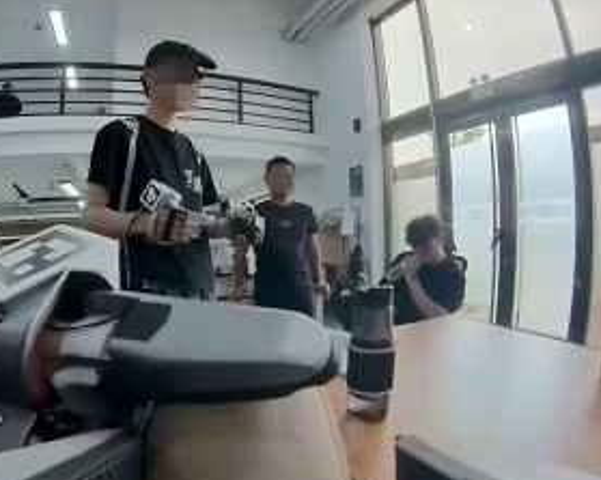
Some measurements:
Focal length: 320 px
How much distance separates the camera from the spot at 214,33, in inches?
Approximately 163.5 in.
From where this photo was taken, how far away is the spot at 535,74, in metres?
Maybe 2.609 m.
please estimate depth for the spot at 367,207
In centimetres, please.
Roughly 417.5 cm from the viewpoint.
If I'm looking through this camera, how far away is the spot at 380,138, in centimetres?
419.0 cm or so.
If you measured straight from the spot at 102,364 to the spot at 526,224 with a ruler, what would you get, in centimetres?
Just about 360.4 cm.
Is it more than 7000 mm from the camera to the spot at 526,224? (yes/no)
No.
